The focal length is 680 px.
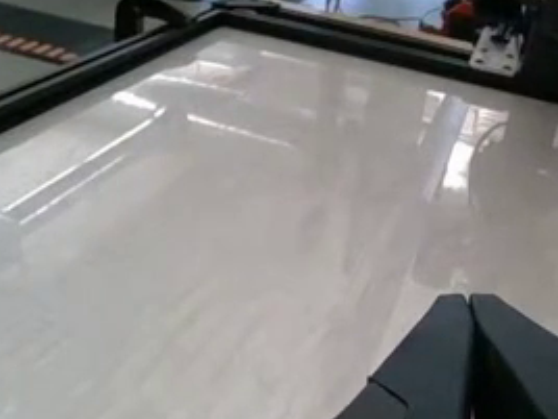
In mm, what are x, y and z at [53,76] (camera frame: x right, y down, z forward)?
(-167, -101, 552)

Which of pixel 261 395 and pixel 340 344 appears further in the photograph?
pixel 340 344

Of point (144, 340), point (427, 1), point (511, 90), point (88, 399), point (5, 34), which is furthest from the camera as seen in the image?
point (427, 1)

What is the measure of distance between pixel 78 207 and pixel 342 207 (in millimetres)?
157

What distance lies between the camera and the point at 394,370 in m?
0.077

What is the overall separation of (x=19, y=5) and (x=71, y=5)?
248 mm

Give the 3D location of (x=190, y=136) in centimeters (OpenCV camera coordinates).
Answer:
(-6.2, -5.3, 51.6)

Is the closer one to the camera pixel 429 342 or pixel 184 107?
pixel 429 342

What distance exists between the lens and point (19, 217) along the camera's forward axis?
1.322ft

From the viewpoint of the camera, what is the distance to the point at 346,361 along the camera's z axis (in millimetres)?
314

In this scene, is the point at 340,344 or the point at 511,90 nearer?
the point at 340,344

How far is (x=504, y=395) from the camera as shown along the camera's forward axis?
0.080 metres

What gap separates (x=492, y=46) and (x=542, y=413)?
0.754 meters

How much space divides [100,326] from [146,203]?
11.5cm

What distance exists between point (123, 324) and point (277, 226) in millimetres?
119

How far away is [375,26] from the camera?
0.794 m

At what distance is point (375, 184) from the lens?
0.473m

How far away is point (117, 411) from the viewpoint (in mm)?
284

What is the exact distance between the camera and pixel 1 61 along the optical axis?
299.1cm

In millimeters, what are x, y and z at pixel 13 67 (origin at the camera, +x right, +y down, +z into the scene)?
(-1046, -570, 2962)

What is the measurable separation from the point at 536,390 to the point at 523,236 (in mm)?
378

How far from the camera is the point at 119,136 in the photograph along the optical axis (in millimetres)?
505

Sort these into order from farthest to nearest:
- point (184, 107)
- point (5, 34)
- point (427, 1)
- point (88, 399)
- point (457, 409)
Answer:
point (427, 1) → point (5, 34) → point (184, 107) → point (88, 399) → point (457, 409)
